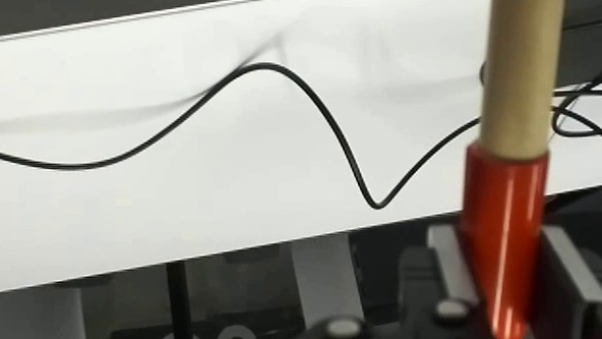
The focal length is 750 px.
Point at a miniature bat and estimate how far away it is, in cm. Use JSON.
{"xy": [522, 89], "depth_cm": 15.0}
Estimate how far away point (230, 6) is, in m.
0.545
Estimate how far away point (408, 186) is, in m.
1.041
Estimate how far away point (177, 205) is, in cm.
93.5
